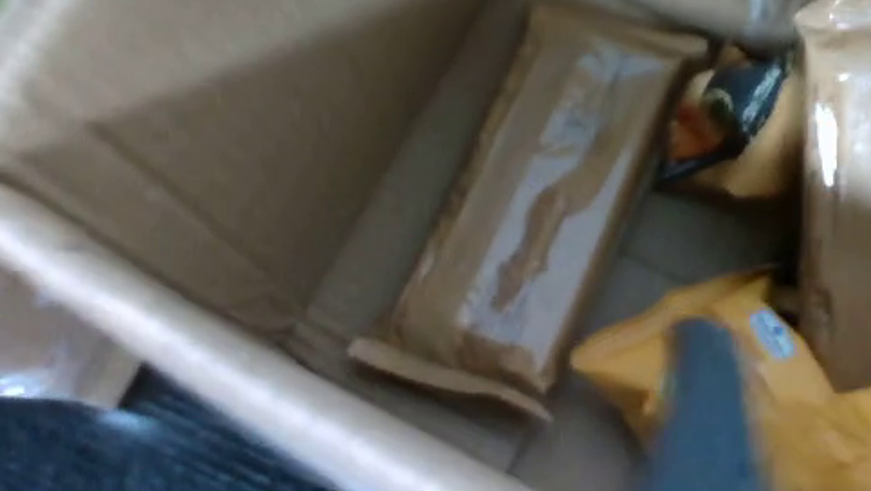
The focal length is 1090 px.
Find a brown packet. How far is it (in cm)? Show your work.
Position in the image: (478, 325)
Opposite edges: (445, 388), (609, 16)
Size in pixels = sqrt((609 - 445)^2 + (388 - 16)^2) = 407 px
Physical size: about 13.3 cm
Depth = focal length * physical size / size in pixels = 1090 * 13.3 / 407 = 35.6 cm
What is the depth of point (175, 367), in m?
0.173
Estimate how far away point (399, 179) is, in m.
0.367
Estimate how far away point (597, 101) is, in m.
0.363
